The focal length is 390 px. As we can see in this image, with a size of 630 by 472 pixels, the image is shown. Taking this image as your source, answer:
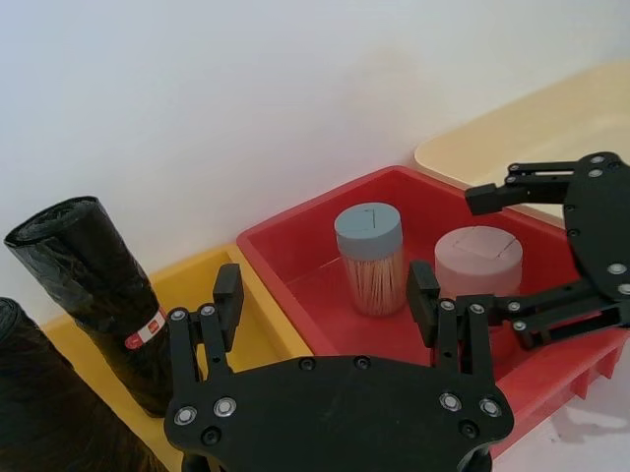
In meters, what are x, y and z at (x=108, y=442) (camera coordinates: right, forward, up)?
(-0.091, 0.169, -0.093)

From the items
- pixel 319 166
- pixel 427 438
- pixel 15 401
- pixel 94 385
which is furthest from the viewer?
pixel 319 166

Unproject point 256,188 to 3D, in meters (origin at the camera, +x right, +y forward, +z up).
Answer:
(-0.055, 0.352, 0.038)

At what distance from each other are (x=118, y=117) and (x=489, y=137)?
400 mm

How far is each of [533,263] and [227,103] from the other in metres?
0.263

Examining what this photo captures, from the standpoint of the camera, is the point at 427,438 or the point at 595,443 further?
the point at 595,443

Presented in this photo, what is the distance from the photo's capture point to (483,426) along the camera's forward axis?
95 mm

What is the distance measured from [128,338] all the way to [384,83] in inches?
12.46

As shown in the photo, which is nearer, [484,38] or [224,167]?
[224,167]

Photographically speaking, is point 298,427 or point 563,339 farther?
point 563,339

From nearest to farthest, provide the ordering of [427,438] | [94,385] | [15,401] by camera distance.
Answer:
[427,438], [15,401], [94,385]

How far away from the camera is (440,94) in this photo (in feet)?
1.378

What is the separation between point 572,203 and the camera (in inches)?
6.95

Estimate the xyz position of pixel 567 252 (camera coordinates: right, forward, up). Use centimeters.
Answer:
(16.2, 24.8, -1.4)

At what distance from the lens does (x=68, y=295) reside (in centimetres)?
20.5

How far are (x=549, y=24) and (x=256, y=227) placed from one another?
16.92 inches

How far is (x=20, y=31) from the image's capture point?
236 mm

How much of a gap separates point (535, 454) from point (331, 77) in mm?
317

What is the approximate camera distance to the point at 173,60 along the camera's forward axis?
28.5 cm

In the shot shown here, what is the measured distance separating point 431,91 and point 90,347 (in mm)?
397

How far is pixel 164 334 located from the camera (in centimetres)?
24.5

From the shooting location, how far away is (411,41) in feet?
1.254

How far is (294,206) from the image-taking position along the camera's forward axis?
377 millimetres
